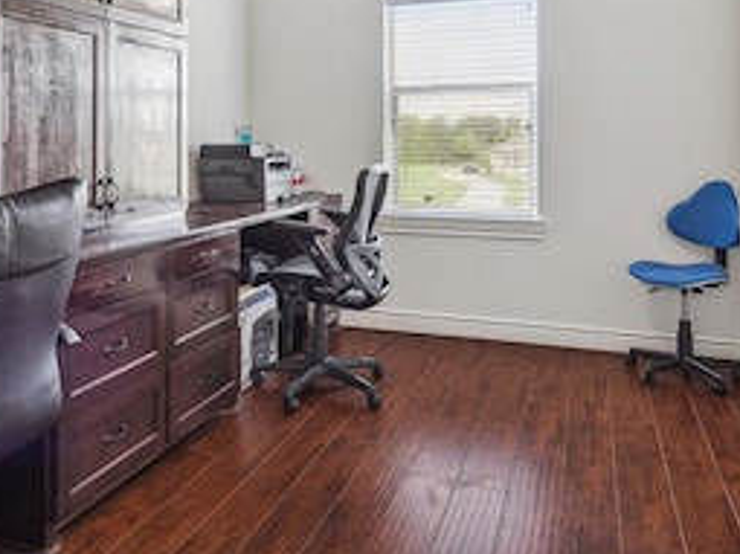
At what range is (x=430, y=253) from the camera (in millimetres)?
4408

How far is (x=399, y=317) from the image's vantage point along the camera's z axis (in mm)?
4510

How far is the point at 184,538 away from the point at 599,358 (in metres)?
2.56

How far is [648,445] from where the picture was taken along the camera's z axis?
3.05 metres

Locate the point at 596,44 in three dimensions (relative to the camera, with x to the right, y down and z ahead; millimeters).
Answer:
(1208, -1283, 3944)

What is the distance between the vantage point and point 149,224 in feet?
9.14

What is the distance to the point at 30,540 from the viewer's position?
214 centimetres

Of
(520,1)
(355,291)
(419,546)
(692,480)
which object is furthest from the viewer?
(520,1)

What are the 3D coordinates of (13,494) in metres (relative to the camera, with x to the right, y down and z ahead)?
(-1.03, 0.60, 2.13)

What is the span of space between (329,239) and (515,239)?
4.45ft

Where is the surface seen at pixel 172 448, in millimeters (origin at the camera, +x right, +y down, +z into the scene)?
(-750, 609, 2803)

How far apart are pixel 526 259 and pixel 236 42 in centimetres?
215

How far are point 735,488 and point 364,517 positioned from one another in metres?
1.27

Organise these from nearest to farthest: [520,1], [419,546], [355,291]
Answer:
[419,546] < [355,291] < [520,1]

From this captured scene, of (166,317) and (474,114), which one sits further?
(474,114)

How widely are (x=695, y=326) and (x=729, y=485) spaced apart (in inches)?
58.2

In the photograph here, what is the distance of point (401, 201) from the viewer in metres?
4.45

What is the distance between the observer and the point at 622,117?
3.98 metres

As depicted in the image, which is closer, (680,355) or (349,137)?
(680,355)

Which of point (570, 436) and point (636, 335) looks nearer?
point (570, 436)

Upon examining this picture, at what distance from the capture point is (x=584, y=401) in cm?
349

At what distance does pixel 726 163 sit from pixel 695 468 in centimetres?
177

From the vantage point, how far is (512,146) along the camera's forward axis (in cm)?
422
